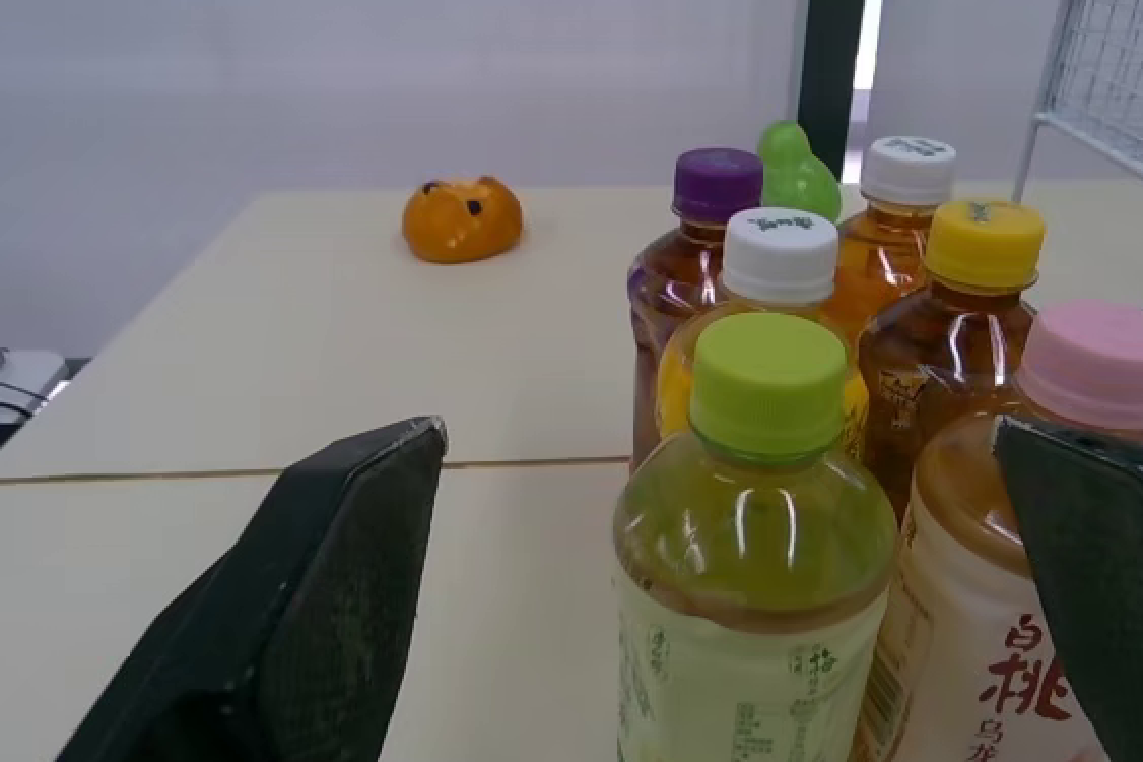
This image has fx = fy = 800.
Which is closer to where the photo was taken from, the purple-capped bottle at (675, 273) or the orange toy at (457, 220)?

The purple-capped bottle, by the look of it.

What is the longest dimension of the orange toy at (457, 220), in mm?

Around 81 mm, longest side.

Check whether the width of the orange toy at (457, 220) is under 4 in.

Yep.

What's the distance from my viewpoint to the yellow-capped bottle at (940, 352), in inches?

It's about 8.7 in away.

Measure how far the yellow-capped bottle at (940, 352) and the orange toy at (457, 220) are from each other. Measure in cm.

About 39.8 cm, straight-line.

